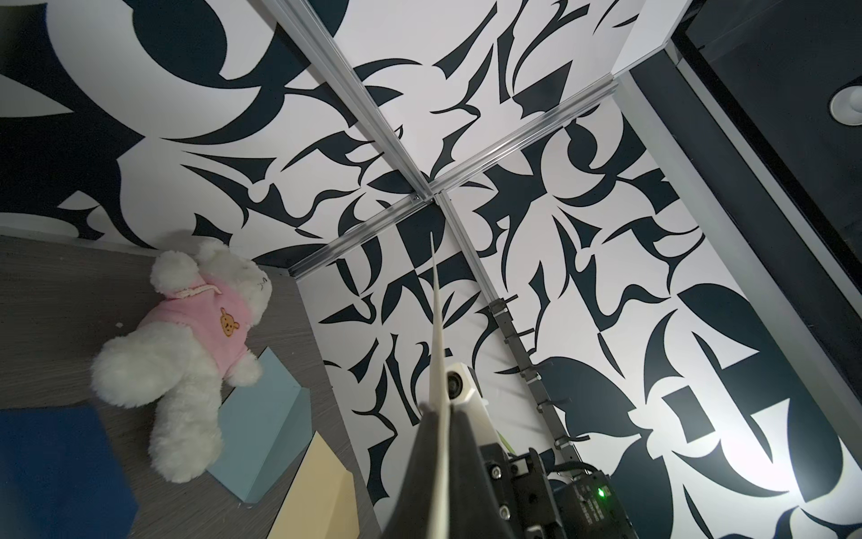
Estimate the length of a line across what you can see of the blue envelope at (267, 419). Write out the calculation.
True size ≈ 20.7 cm
Endpoints: (218, 480), (298, 383)
Size in pixels = sqrt((298 - 218)^2 + (480 - 383)^2) = 126 px
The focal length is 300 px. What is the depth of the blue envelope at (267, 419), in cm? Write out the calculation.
Depth = focal length * true size / size in pixels = 300 * 20.7 / 126 = 49.3 cm
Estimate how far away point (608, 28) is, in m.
0.588
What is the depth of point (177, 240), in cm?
52.4
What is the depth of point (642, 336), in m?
0.667
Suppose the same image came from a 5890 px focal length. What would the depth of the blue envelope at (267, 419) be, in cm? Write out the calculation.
Depth = focal length * true size / size in pixels = 5890 * 20.7 / 126 = 967.6 cm
